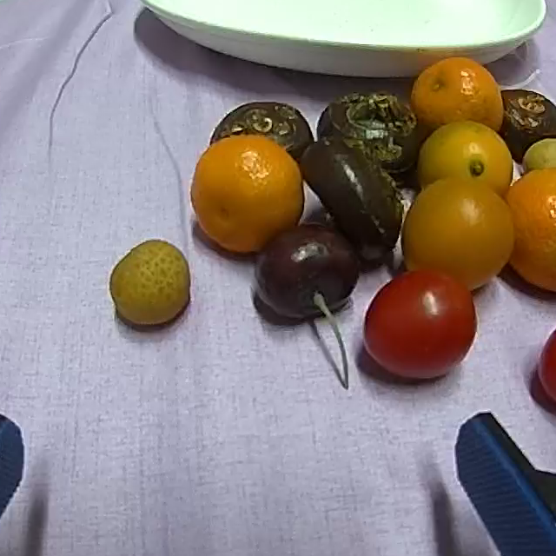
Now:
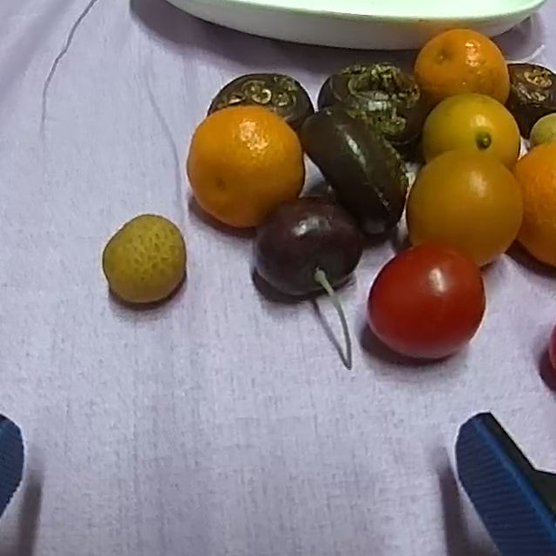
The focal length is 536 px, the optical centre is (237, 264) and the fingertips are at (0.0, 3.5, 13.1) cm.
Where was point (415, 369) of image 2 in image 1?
[409, 388]
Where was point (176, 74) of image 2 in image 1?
[180, 100]
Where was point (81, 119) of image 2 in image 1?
[87, 144]
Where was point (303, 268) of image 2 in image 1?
[302, 292]
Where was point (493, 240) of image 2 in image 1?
[484, 264]
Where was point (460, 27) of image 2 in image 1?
[455, 55]
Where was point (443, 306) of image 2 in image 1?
[436, 328]
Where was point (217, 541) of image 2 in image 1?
[219, 551]
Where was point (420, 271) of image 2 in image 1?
[414, 295]
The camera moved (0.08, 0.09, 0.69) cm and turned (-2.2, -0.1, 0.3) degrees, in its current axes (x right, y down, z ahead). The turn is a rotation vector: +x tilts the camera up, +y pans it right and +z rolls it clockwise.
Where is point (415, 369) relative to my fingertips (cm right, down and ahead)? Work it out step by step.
Same point in image 1: (409, 388)
Lens distortion: too large to triangulate
Estimated depth ≈ 14.1 cm
Right of the camera ≈ 4.9 cm
Down from the camera ≈ 2.9 cm
From the fingertips = (right, down, depth) - fingertips = (4.9, 2.9, 14.1) - (0.0, 3.5, 13.1) = (4.9, -0.6, 1.0) cm
Between the fingers? maybe
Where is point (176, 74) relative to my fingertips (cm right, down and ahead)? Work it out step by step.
Same point in image 1: (180, 100)
Lens distortion: small
Corrected for the turn = (180, 100) rotated by (2.2, 0.1, -0.3) degrees = (179, 78)
Shift in y = 78 - 74 = 4 px, too small to triangulate
Estimated depth ≈ 23.6 cm
Right of the camera ≈ -2.8 cm
Down from the camera ≈ -8.8 cm
From the fingertips = (right, down, depth) - fingertips = (-2.8, -8.8, 23.6) - (0.0, 3.5, 13.1) = (-2.8, -12.3, 10.5) cm
Between the fingers? no
